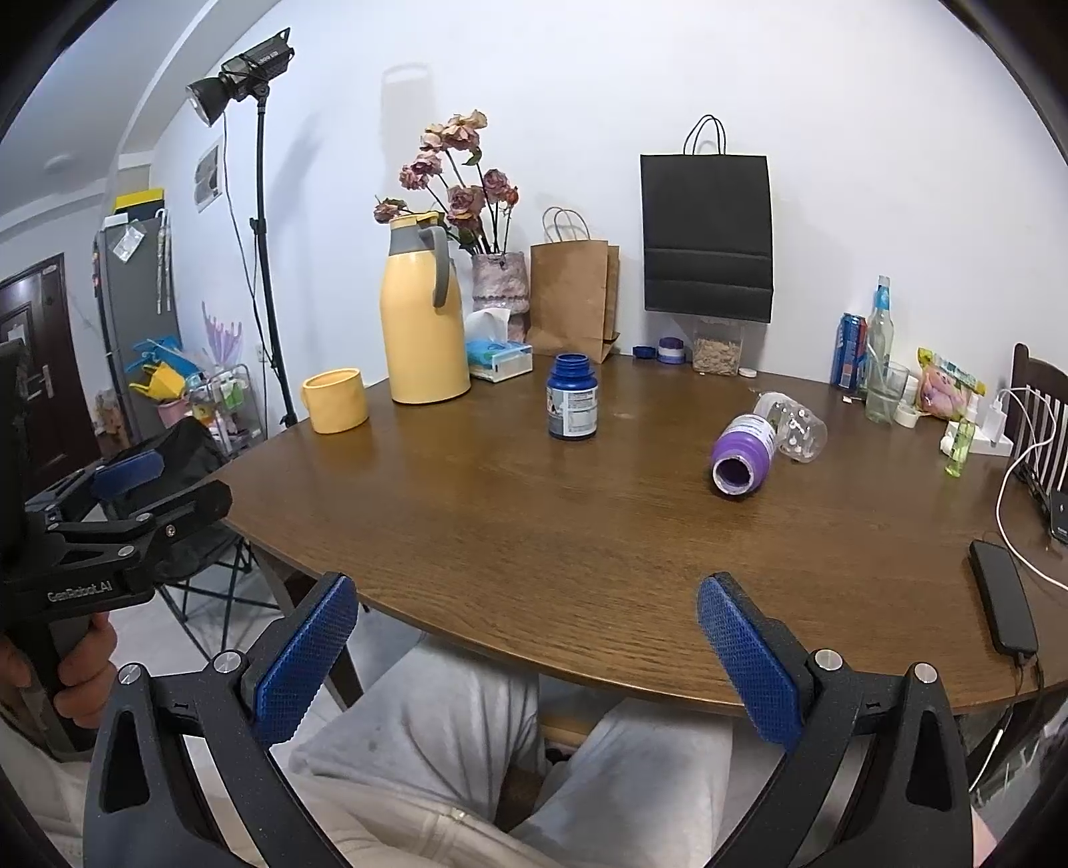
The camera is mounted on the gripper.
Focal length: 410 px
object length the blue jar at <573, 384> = 4.1 in
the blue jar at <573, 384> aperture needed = 2.4 in
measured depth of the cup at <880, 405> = 20.4 in
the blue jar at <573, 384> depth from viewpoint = 18.7 in
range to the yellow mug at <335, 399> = 21.6 in
